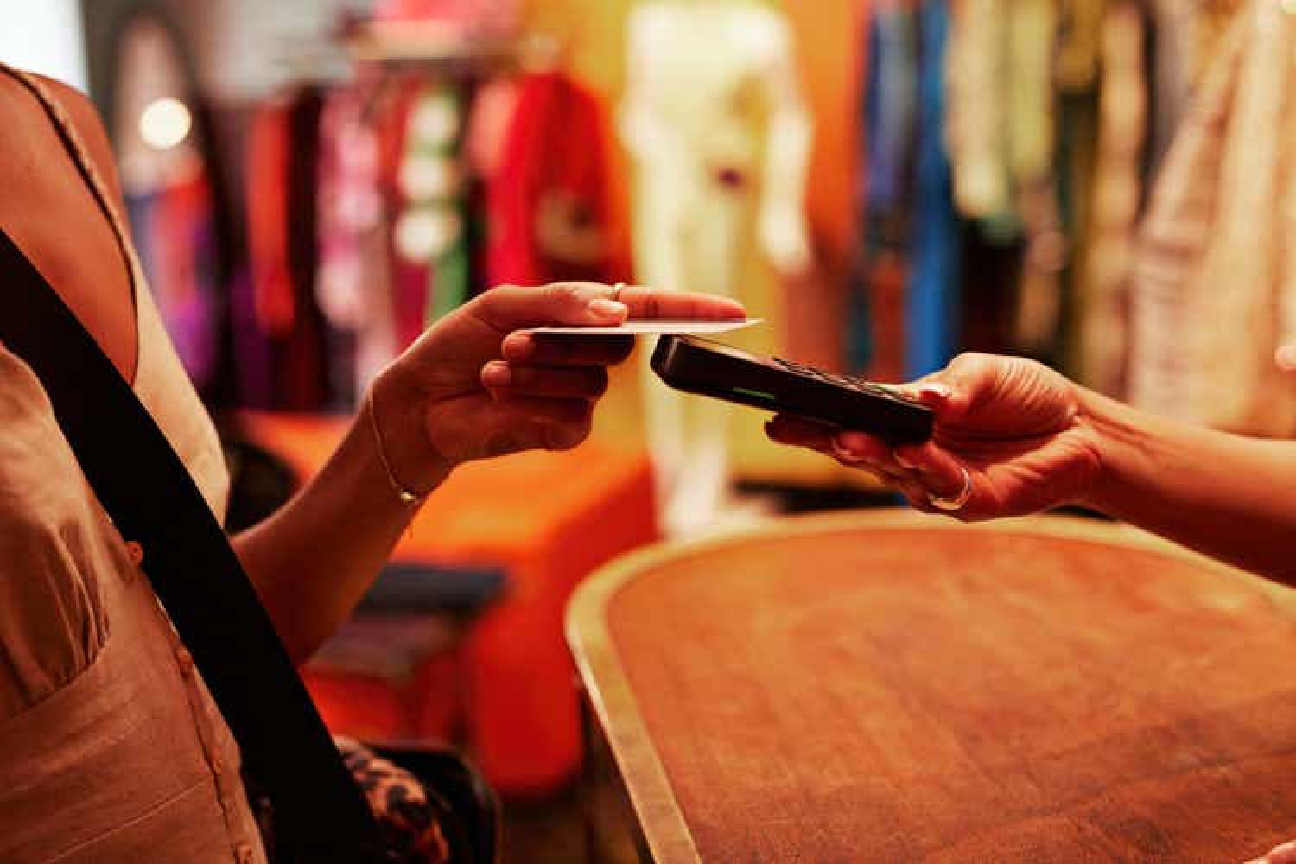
In this image, the depth of the gold bracelet seen at <382, 458> is roughly 29.7 in.
The estimated depth of the white credit card seen at <652, 327> from the camera is 25.5 in.
Measured from the camera, point <736, 683> is 30.2 in away.
